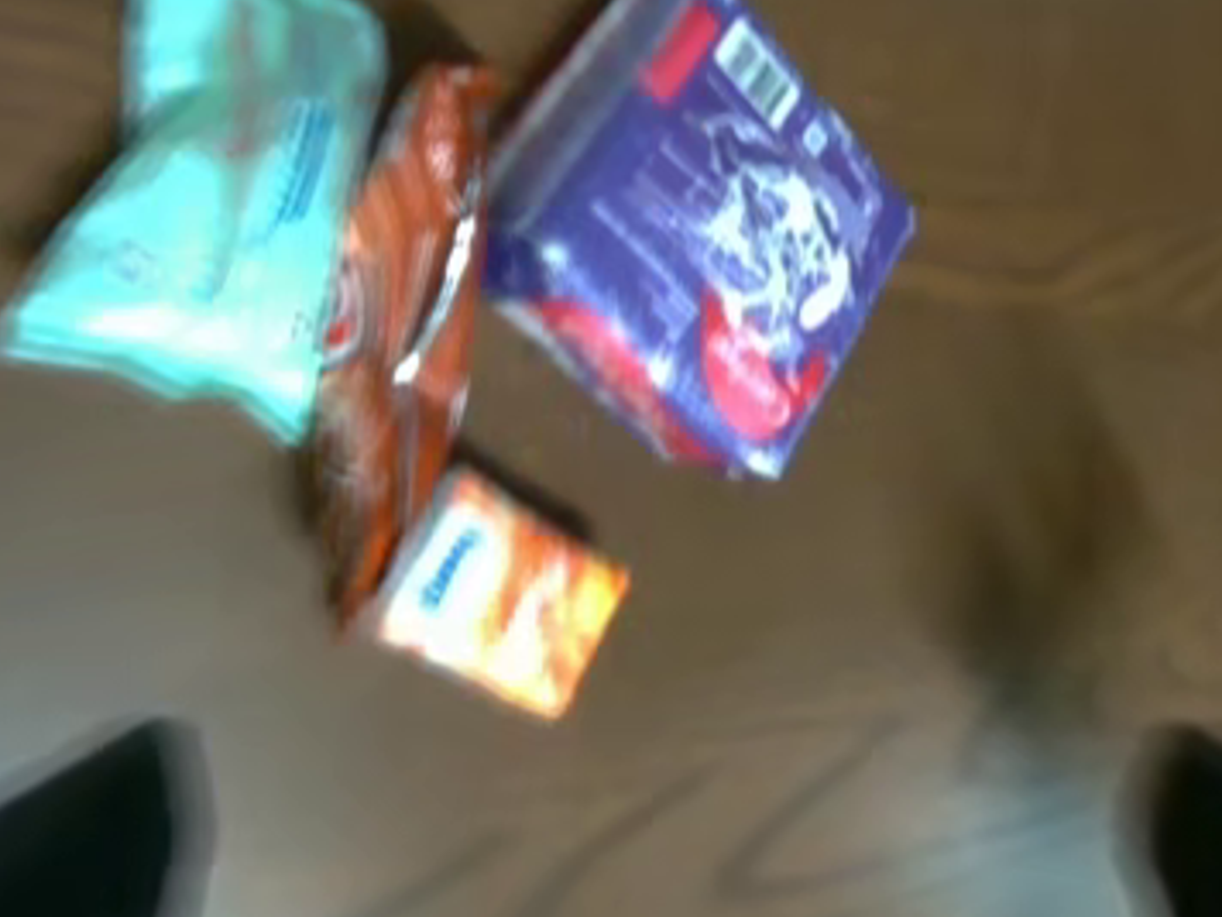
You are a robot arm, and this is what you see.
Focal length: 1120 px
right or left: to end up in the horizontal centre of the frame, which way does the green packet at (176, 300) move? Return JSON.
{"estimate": "right"}

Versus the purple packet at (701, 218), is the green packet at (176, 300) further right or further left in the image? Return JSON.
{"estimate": "left"}

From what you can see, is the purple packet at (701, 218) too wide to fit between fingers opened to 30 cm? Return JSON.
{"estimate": false}

